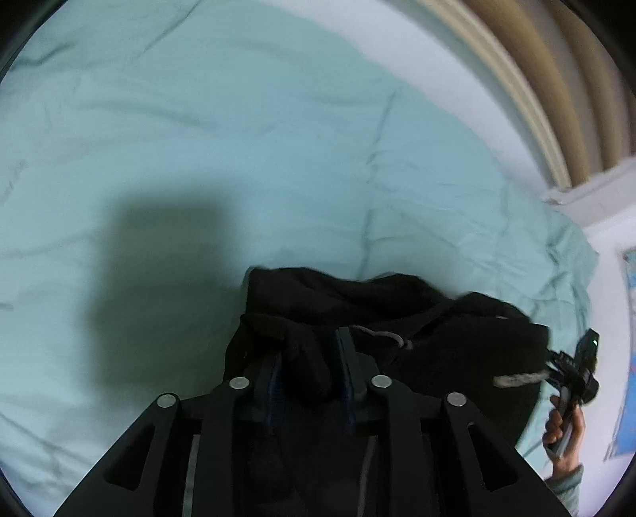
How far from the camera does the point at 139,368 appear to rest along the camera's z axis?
121 mm

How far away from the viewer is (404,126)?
304 mm

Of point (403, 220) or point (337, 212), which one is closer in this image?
point (337, 212)

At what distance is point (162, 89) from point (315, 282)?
0.218 meters

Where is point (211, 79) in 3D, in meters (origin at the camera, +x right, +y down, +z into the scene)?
(-0.098, -0.183, 0.167)

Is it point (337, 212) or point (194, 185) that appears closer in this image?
point (194, 185)

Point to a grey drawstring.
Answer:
[381,334]

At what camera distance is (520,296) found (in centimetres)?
42.3

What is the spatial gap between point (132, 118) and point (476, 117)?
705mm

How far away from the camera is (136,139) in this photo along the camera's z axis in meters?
0.123

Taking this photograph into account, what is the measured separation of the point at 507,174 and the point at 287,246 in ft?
1.974

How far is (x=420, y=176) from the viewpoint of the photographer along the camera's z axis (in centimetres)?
30.2

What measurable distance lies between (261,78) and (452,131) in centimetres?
35.9

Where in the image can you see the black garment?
(357, 298)

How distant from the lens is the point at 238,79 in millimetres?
184

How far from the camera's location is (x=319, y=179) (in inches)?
8.28

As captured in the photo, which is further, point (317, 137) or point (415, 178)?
point (415, 178)

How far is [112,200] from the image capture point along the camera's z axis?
111 millimetres

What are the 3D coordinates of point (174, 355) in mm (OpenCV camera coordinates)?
(-90, 55, 134)

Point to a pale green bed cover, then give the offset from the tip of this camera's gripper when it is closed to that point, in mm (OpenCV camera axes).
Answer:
[198,139], offset (-86, -133, 20)
